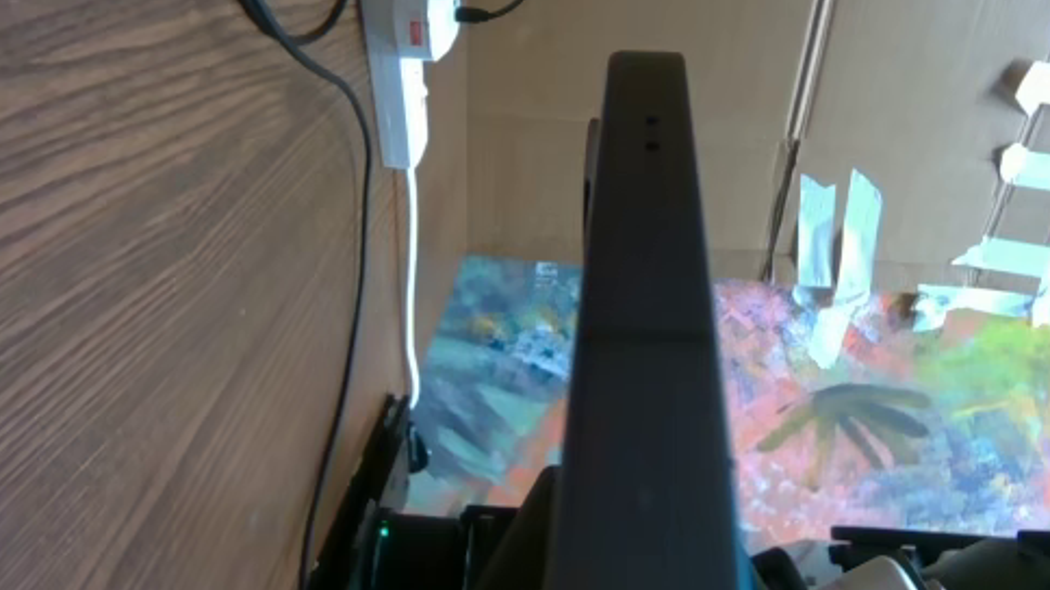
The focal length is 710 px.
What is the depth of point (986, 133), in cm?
95.6
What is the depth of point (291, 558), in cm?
43.3
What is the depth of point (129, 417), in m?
0.261
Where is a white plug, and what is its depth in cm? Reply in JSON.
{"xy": [411, 1], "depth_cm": 46.4}
